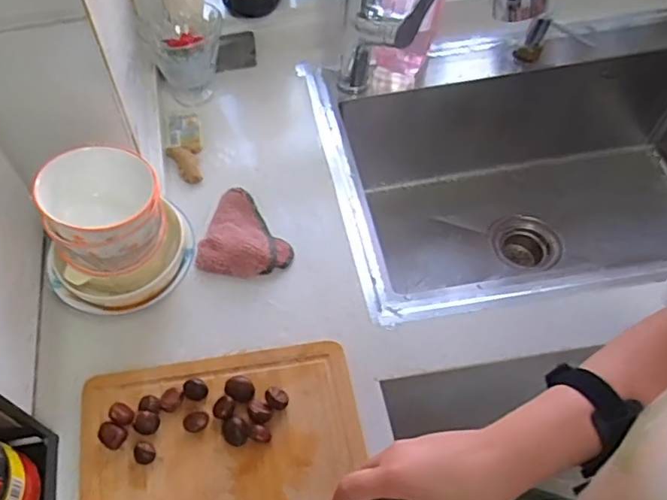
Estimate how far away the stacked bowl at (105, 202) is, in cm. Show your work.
Endpoints: (32, 198), (163, 198)
Real size ~ 14.2 cm
Size in the image = 163 - 32 = 131 px
Focal length ~ 570 px
Depth = focal length * real size / size in the image = 570 * 14.2 / 131 = 61.8 cm
